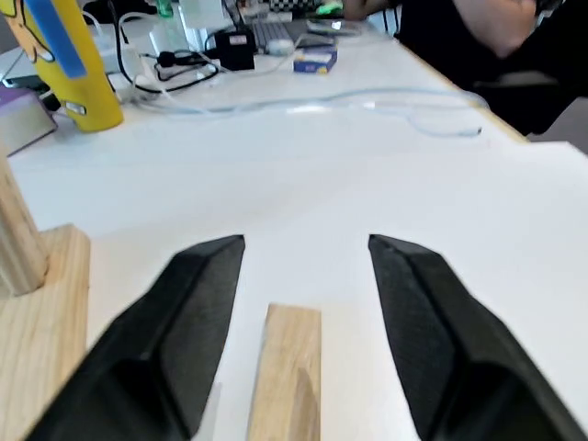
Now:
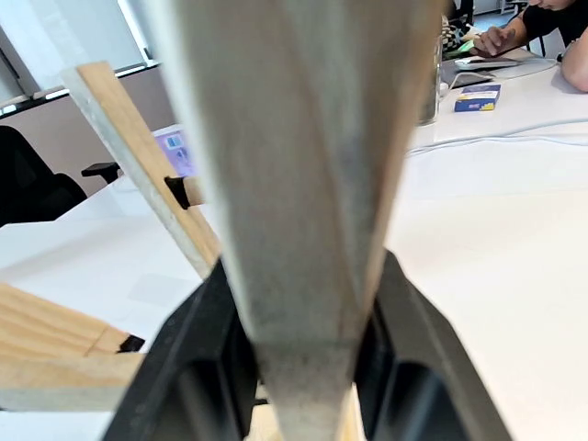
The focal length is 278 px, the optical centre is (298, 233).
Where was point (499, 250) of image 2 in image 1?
[282, 214]
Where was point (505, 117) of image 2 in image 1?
[337, 81]
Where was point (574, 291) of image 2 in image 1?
[331, 251]
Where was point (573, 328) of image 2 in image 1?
[319, 287]
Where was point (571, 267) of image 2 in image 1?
[335, 228]
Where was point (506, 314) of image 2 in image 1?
[266, 279]
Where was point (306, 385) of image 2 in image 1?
out of view
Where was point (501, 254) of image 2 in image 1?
[282, 217]
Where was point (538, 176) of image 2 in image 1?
[339, 141]
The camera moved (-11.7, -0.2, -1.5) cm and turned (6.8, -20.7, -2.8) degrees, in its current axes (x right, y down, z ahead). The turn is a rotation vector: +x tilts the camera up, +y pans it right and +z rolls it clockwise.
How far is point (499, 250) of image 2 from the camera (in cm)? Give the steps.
Match in image 1: (282, 214)
Lens distortion: small
Without the rotation = (282, 214) rotated by (-6.8, 20.7, 2.8) degrees = (385, 249)
Parallax in x = 385 − 499 = -114 px
Pixels from centre = 385 − 298 = 87 px
Depth = (focal length × move right − pixels from centre × move ahead) ÷ parallax = (278 × (-11.7) − 87 × (-1.5)) ÷ (-114) = (-3252.6 − (-130.5)) ÷ (-114) = -3122.1 ÷ (-114) = 27.4 cm
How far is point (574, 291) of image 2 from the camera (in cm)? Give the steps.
Match in image 1: (331, 251)
Lens distortion: small
Without the rotation = (331, 251) rotated by (-6.8, 20.7, 2.8) degrees = (442, 294)
Parallax in x = 442 − 574 = -132 px
Pixels from centre = 442 − 298 = 144 px
Depth = (focal length × move right − pixels from centre × move ahead) ÷ parallax = (278 × (-11.7) − 144 × (-1.5)) ÷ (-132) = (-3252.6 − (-216)) ÷ (-132) = -3036.6 ÷ (-132) = 23.0 cm
